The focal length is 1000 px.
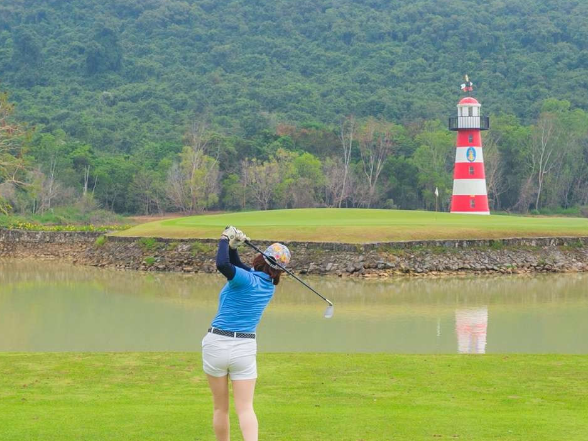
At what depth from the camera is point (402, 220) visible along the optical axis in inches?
2027

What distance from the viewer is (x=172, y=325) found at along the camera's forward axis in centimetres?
2805

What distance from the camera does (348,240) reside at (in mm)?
46050

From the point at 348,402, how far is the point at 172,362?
4.54 metres

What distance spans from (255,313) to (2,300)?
2892 cm

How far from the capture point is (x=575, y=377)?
14572 millimetres

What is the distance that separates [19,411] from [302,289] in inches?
1082

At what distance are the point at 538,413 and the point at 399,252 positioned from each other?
109 feet

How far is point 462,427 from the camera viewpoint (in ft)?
33.8

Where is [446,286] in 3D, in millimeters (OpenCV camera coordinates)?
(6026, 2597, 40019)

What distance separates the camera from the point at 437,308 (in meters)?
32.8

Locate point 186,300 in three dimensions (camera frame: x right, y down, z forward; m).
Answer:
(-3.82, 2.84, 35.49)

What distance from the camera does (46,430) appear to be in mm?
9541

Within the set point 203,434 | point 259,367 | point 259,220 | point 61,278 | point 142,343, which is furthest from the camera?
point 259,220

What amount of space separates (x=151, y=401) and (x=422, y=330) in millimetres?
15723

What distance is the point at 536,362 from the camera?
1603cm

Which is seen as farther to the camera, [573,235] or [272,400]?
[573,235]

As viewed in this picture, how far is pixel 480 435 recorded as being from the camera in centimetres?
991

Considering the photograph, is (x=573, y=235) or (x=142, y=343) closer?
(x=142, y=343)

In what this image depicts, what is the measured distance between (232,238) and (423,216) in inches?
1878

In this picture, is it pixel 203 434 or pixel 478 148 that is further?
pixel 478 148

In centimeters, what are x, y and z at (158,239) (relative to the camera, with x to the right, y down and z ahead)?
(-677, 93, 4963)

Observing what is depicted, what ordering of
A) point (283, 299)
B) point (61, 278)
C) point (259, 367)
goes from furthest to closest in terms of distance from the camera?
point (61, 278) > point (283, 299) > point (259, 367)
